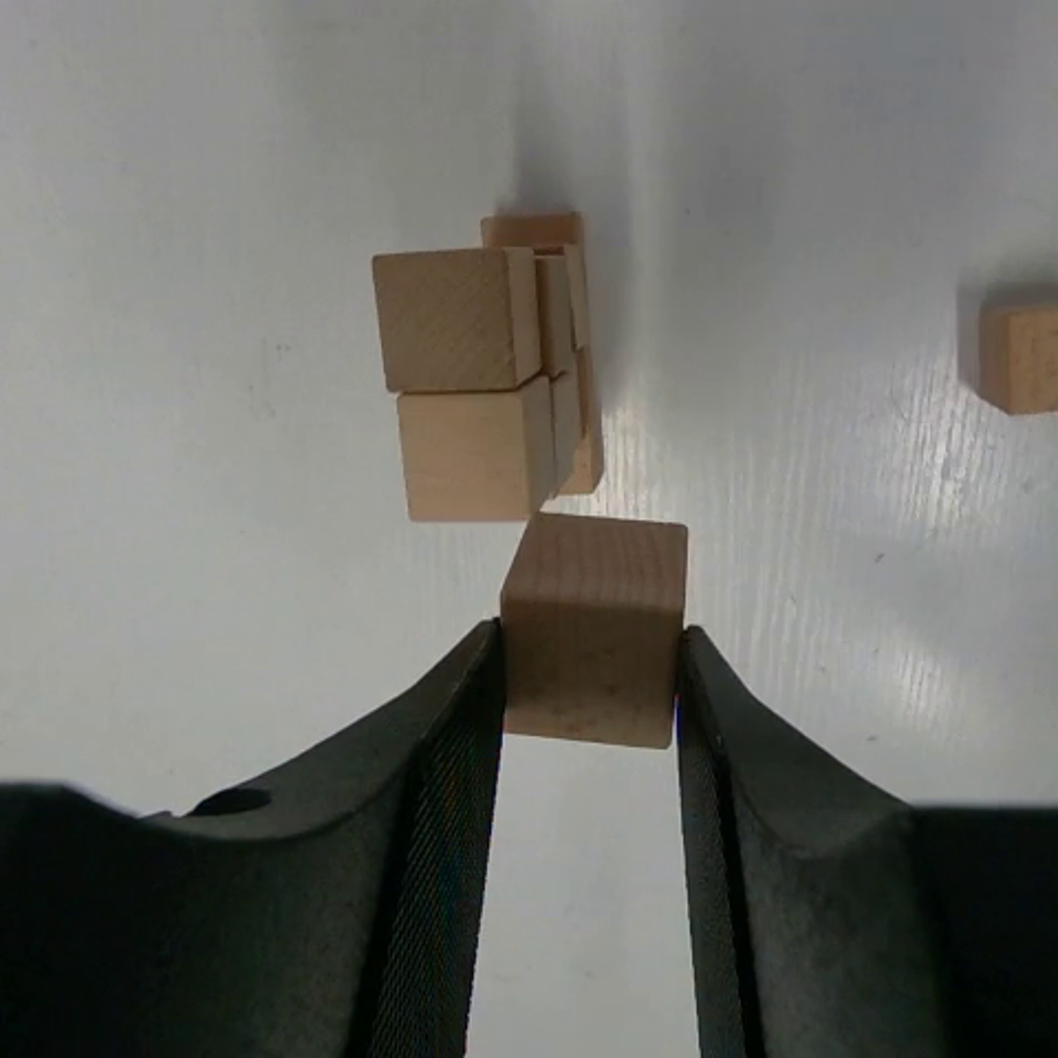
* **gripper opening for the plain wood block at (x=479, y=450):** 0.04 m
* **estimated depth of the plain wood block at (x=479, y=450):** 0.19 m
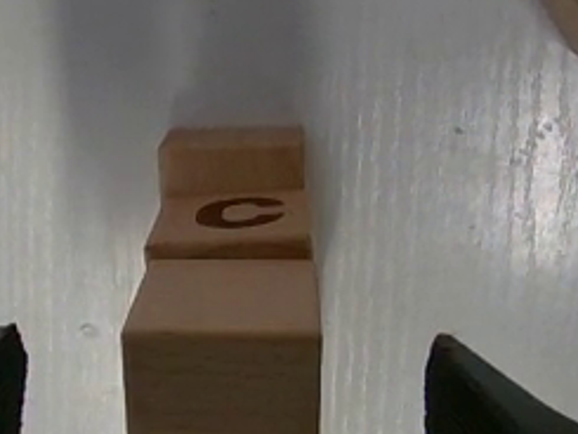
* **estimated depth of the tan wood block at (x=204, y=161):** 0.19 m
